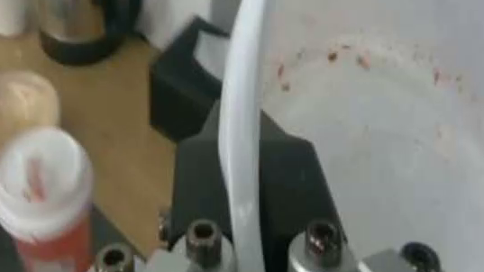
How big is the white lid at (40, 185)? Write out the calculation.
Physical size ≈ 8.9 cm
Edges: (4, 149), (76, 220)
Apparent size = √((76 - 4)² + (220 - 149)²) = 101 px
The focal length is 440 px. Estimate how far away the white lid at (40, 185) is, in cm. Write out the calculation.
Distance from the camera = focal length × physical size / apparent size = 440 × 8.9 / 101 = 38.8 cm
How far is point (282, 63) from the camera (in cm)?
19.0
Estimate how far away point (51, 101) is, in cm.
61.1
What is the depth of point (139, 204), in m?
0.61
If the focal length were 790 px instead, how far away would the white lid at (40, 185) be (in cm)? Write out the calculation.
Distance from the camera = focal length × physical size / apparent size = 790 × 8.9 / 101 = 69.6 cm
